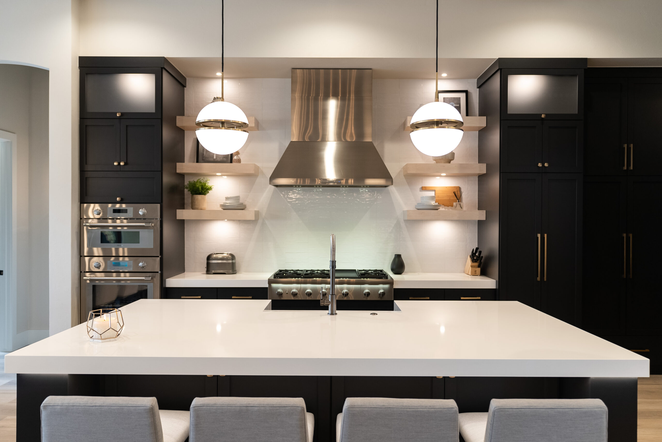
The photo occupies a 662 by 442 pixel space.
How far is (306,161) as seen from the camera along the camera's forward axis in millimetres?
3836

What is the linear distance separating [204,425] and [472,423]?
1051 millimetres

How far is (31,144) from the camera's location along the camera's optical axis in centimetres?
470

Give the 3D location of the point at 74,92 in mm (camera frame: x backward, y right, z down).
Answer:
(-3727, -2254, -1133)

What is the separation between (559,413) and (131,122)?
3.82 m

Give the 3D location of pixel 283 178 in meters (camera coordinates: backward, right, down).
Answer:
(-3.78, -0.42, -0.38)

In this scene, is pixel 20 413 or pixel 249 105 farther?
pixel 249 105

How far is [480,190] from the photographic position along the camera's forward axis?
4.36 metres

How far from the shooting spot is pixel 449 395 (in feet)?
6.25

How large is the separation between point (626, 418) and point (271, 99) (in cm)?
387

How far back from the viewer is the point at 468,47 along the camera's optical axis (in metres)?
3.82

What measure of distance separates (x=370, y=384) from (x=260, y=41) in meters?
3.13

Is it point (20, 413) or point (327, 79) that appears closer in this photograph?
point (20, 413)

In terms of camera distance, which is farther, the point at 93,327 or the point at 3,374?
the point at 3,374

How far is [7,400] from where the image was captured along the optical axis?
330cm

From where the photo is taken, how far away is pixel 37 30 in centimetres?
365

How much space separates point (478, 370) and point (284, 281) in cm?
238

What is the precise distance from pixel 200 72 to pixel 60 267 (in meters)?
2.22

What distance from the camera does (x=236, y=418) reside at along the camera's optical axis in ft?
4.11

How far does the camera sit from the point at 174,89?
4.10m

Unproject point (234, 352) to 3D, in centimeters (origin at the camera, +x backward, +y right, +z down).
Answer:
(-163, -37, 51)
